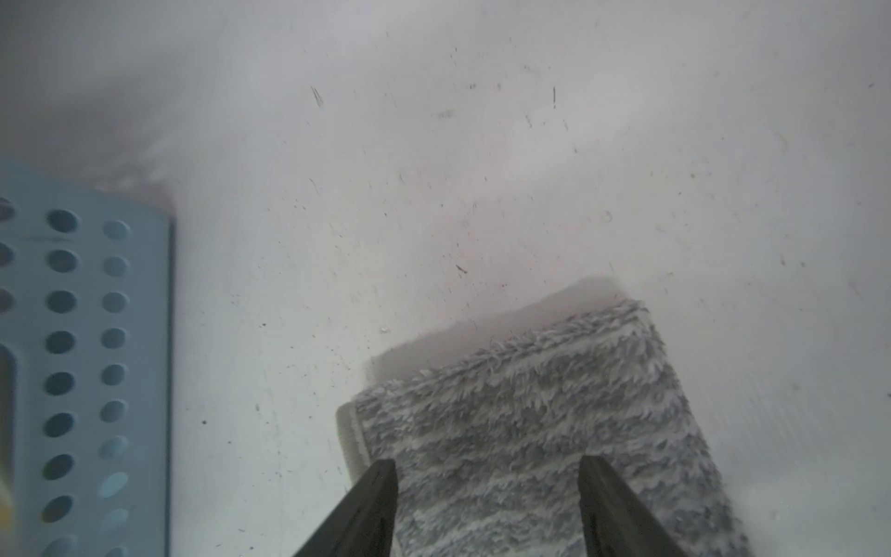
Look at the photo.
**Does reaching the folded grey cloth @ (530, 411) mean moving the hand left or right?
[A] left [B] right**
[B]

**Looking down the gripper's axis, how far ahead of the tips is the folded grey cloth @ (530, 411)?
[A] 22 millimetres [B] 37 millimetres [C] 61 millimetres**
[A]

